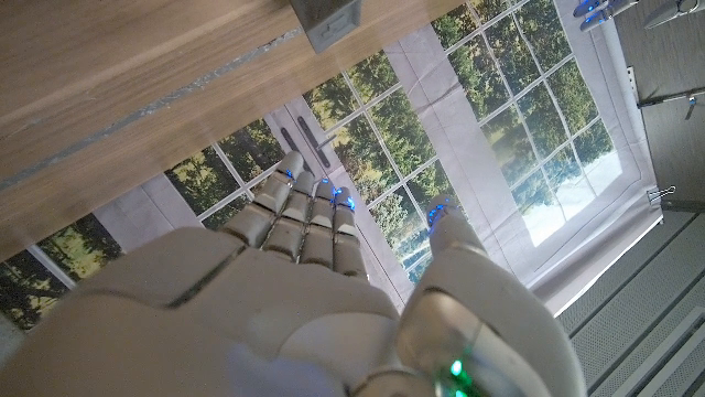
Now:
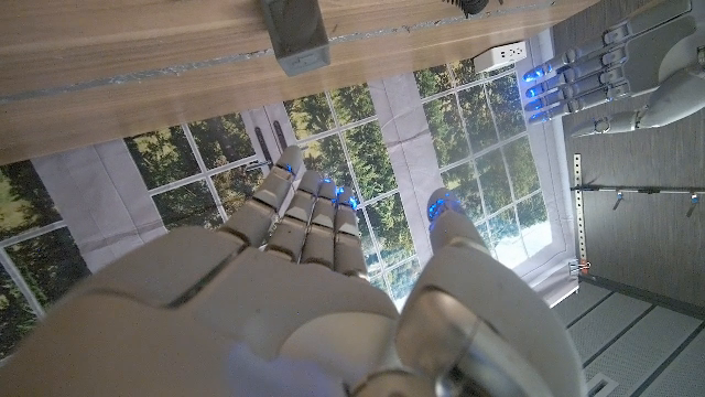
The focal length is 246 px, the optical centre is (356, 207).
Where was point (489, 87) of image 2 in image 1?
[519, 15]
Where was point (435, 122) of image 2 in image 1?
[465, 72]
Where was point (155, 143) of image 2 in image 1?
[193, 170]
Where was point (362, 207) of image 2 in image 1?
[403, 184]
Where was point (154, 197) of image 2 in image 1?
[204, 222]
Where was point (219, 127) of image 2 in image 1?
[247, 137]
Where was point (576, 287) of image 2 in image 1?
[660, 217]
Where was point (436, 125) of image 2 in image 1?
[467, 75]
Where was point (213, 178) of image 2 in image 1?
[252, 189]
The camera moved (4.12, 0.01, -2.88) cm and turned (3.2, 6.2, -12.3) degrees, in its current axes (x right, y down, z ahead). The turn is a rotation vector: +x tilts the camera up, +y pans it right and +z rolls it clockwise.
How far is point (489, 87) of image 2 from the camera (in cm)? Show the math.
Match in image 1: (519, 15)
Lens distortion: small, but non-square pixels can throw off triangulation
Depth ≈ 78.2 cm
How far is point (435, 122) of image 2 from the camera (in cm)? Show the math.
Match in image 1: (465, 72)
Lens distortion: small, but non-square pixels can throw off triangulation
Depth ≈ 72.8 cm
